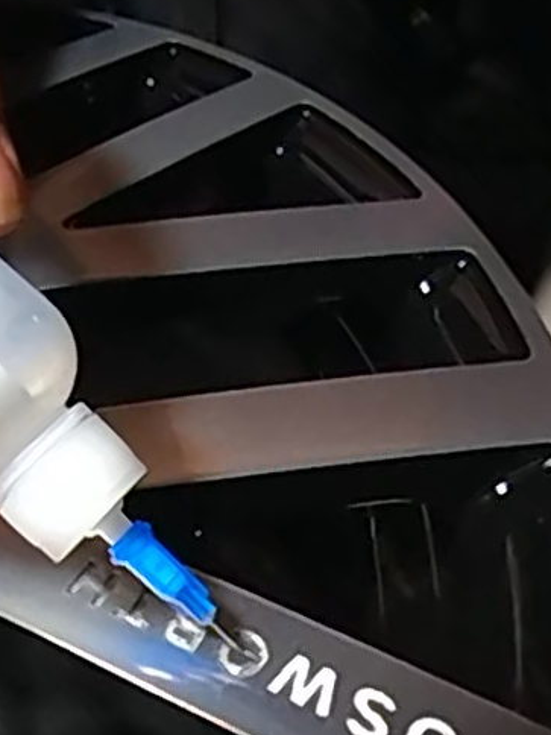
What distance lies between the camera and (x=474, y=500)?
7.11 inches

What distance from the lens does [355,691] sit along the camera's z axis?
0.14 metres

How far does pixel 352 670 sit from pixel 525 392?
74mm

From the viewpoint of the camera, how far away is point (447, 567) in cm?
18.0

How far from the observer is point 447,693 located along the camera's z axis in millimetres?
139

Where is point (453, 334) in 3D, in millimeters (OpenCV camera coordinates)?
(40, -7, 223)

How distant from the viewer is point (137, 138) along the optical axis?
25.8 cm

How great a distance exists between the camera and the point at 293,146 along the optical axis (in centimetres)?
27.3

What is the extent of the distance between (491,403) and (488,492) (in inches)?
0.82

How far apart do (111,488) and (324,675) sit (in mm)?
42

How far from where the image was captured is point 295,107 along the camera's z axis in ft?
0.90

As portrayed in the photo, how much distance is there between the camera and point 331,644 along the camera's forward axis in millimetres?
144

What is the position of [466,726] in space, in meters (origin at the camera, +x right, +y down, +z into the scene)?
(0.027, 0.050, 0.136)

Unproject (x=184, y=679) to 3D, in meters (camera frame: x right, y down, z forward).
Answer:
(-0.013, 0.046, 0.139)

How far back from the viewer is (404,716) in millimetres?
136
